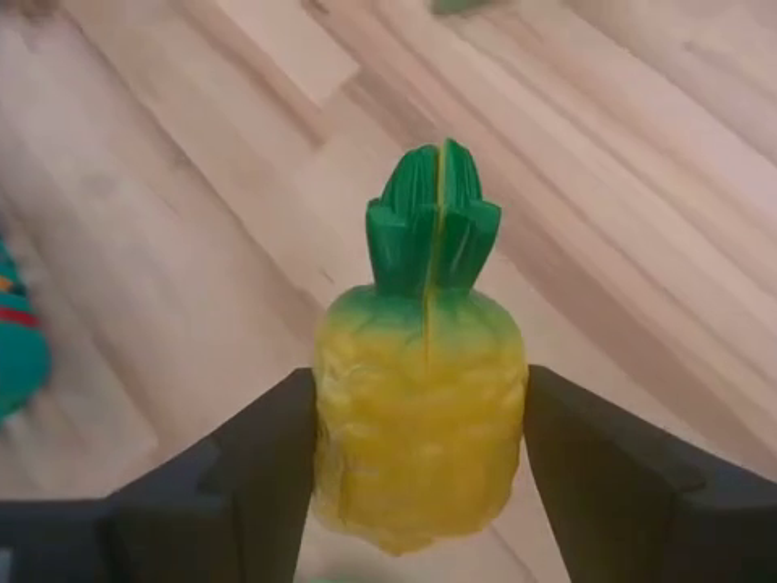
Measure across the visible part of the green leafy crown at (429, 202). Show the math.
True size ≈ 2.8 cm
Edge pixels: (422, 146), (442, 289)
Apparent size = √((442 − 422)² + (289 − 146)²) = 144 px
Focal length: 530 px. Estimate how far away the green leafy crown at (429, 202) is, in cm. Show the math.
Depth = focal length × true size ÷ apparent size = 530 × 2.8 ÷ 144 = 10.3 cm
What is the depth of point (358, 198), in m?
0.348
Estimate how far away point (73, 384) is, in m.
0.375
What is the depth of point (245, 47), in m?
0.389
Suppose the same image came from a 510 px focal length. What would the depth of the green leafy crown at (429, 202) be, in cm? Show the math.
Depth = focal length × true size ÷ apparent size = 510 × 2.8 ÷ 144 = 9.9 cm
